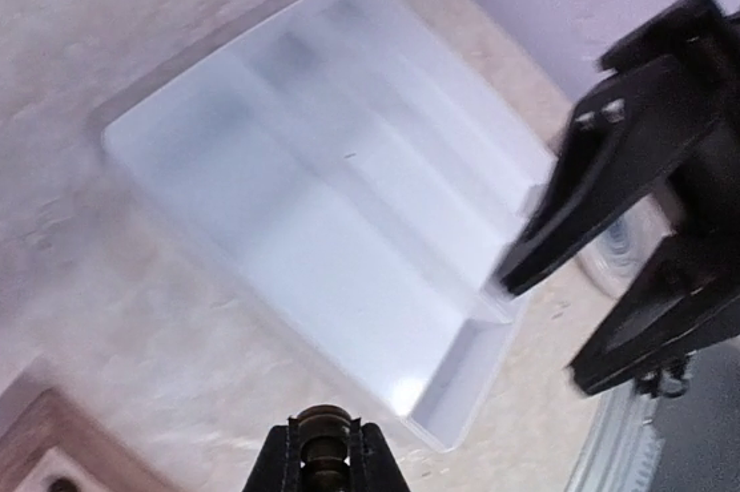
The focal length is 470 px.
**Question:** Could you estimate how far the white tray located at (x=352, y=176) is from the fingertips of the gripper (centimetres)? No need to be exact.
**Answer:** ~24 cm.

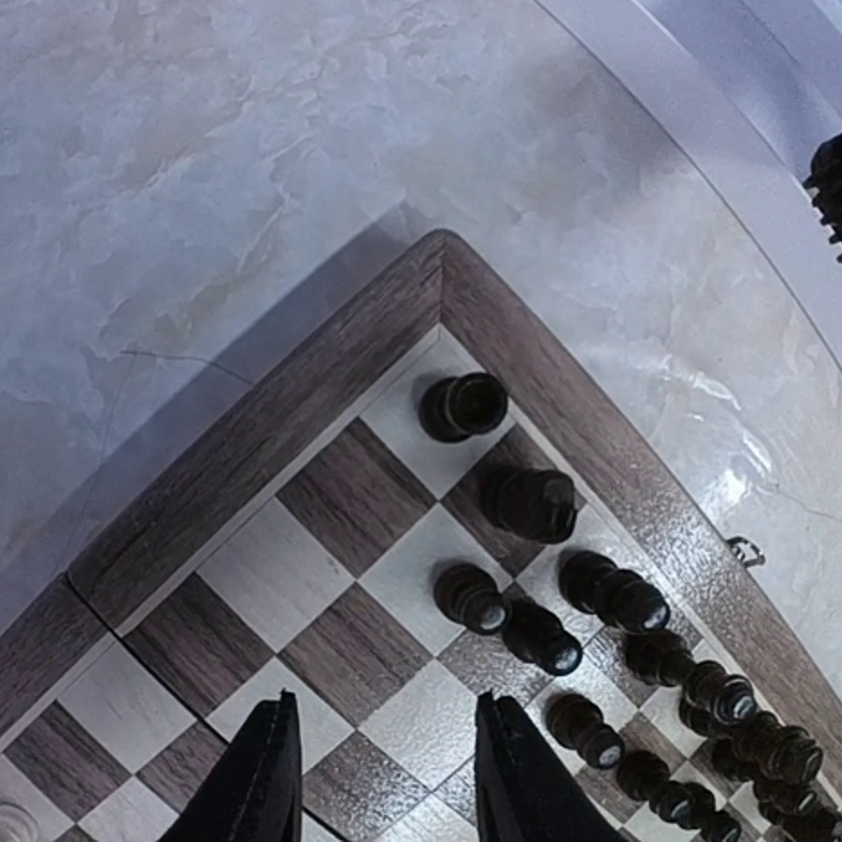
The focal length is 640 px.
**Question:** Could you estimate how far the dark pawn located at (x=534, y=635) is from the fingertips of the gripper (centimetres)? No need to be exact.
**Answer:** ~7 cm.

